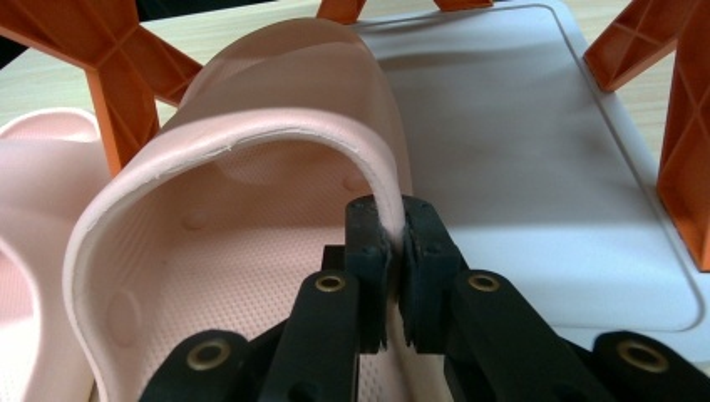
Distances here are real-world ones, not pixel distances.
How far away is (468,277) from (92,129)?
0.802 feet

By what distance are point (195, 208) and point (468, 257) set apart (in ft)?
0.362

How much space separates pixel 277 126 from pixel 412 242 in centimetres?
3.9

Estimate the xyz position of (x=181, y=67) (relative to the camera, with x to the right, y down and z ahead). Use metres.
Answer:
(-0.099, -0.076, 0.208)

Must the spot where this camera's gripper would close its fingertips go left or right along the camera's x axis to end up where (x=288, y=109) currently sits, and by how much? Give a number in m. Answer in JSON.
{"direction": "left", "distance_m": 0.023}

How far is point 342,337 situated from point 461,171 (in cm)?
13.9

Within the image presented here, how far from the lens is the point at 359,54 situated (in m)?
0.160

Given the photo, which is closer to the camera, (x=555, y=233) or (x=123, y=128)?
(x=555, y=233)

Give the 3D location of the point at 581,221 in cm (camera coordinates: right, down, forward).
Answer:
(9.3, 0.9, 14.9)

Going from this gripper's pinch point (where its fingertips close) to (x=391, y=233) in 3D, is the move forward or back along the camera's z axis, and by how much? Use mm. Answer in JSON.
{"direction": "back", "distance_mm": 25}

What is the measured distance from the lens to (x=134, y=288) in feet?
0.325

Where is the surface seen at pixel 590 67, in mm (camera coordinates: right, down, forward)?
(135, -76, 206)

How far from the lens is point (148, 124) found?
183 mm

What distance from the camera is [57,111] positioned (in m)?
0.229

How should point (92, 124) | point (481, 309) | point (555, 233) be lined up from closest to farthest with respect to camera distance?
point (481, 309), point (555, 233), point (92, 124)

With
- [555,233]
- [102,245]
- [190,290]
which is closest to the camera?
[102,245]

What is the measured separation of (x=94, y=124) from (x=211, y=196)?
13.4 cm

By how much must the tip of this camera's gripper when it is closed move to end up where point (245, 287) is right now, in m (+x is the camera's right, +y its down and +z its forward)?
(-0.041, 0.019, -0.006)

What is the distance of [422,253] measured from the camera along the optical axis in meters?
0.072

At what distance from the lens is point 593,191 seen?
0.156 m

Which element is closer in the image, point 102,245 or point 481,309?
point 481,309

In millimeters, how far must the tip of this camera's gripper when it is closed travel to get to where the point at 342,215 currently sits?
17

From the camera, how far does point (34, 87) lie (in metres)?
0.366

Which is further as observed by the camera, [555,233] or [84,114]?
[84,114]

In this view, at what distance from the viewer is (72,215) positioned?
0.168 metres

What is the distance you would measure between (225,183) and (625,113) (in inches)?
7.72

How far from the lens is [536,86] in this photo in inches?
8.20
